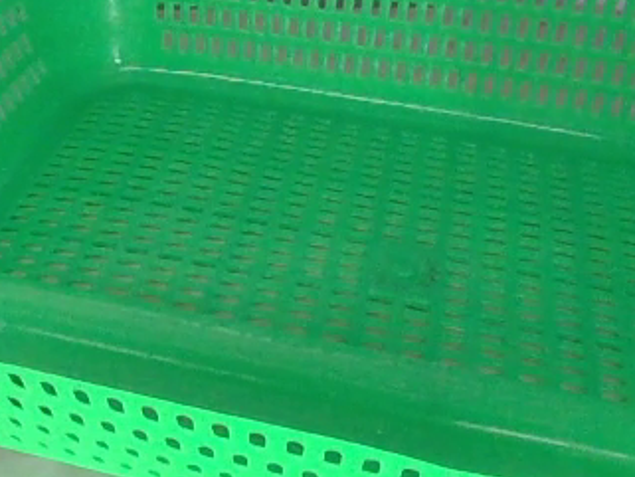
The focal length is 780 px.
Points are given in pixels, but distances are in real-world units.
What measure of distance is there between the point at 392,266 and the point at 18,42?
0.535 ft

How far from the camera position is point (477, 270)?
0.268 metres

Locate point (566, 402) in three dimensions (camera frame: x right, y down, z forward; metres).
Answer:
(0.034, 0.023, 0.111)

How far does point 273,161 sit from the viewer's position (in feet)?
0.998

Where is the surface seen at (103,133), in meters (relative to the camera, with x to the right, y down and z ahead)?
(-0.086, -0.042, 0.307)

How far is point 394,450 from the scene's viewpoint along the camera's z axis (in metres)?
0.115

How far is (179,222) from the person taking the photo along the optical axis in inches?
10.70

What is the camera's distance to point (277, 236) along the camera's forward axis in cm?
27.2

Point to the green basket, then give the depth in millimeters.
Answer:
(184, 339), 115 millimeters

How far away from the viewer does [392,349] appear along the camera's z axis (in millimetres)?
237

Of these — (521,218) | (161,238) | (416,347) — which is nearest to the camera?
(416,347)

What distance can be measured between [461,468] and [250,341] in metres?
0.036

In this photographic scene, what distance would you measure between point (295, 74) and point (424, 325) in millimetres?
138

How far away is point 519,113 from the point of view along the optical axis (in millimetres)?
332

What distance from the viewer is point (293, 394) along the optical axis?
112 millimetres

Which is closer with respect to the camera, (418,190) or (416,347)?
(416,347)

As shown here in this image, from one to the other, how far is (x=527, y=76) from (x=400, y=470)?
219mm

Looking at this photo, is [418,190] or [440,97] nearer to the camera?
[418,190]
